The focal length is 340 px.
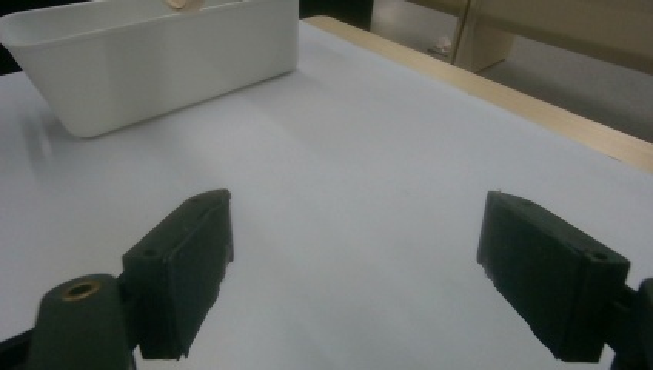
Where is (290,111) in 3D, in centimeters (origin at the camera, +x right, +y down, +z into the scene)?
(-3.7, -7.9, 35.9)

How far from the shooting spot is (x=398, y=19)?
250.5cm

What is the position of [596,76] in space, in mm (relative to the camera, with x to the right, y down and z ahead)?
(1546, -622, 1886)

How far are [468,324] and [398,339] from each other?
0.043 meters

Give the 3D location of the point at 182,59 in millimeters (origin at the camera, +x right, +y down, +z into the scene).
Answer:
(-140, -124, 326)

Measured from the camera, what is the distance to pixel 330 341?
0.187 metres

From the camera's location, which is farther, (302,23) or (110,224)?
(302,23)

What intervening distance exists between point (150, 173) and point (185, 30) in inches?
5.51

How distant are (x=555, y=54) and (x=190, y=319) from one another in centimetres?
266.4

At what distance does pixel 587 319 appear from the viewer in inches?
2.59

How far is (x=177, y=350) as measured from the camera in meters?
0.067

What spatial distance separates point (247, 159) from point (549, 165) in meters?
0.270

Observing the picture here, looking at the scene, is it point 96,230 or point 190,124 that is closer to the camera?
point 96,230

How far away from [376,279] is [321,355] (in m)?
0.058

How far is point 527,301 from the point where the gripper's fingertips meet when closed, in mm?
55

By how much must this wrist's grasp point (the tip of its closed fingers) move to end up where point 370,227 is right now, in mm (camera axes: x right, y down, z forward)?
(24, 22, 134)

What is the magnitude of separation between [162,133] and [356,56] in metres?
0.276

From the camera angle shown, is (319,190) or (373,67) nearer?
(319,190)

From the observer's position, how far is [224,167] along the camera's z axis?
29.5 centimetres

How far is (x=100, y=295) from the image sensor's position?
0.193ft

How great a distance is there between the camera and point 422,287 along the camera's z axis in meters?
0.211

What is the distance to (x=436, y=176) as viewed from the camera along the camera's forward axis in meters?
0.286

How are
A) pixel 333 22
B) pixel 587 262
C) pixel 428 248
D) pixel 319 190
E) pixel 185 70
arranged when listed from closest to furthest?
pixel 587 262 → pixel 428 248 → pixel 319 190 → pixel 185 70 → pixel 333 22

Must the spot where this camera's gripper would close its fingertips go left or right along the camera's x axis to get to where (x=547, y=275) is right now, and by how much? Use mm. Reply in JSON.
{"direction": "right", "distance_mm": 39}

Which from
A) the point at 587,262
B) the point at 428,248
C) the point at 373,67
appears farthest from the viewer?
the point at 373,67

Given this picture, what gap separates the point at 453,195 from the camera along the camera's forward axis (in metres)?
0.270

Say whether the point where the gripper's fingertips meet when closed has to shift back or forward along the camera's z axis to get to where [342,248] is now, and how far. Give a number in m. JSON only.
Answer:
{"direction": "forward", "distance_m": 0.120}
